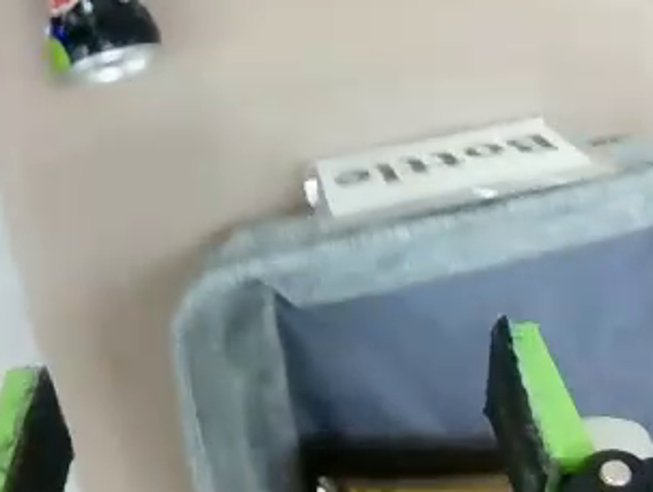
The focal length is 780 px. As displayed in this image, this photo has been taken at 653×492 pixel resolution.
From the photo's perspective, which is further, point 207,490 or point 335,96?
point 335,96

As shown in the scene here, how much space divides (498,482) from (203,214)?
18.5 centimetres

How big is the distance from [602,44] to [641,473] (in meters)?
0.319

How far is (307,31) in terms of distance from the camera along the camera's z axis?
14.38 inches

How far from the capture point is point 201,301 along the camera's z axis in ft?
0.951

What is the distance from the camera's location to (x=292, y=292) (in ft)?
1.187

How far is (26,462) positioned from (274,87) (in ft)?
0.905

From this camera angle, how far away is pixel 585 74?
1.231 ft

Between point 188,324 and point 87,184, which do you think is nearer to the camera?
point 188,324

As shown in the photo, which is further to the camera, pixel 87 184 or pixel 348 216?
pixel 87 184

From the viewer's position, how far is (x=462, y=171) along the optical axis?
0.322 meters

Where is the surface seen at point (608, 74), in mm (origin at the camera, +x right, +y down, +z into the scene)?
(146, -84, 376)

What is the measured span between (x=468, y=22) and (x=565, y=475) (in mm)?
300

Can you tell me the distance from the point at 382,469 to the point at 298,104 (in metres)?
0.175

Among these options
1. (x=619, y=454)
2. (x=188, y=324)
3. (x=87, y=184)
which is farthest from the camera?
(x=87, y=184)

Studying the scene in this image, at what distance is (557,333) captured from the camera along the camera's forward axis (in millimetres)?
380

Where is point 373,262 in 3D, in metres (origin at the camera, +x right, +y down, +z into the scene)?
(0.022, 0.008, 0.366)

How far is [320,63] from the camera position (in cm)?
36.7

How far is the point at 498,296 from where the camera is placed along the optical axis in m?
0.375

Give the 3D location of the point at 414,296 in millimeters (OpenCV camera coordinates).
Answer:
(42, 24, 371)

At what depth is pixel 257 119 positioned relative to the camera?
0.367m

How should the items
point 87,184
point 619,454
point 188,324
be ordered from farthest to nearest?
point 87,184
point 188,324
point 619,454

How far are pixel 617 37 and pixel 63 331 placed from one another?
0.317 metres
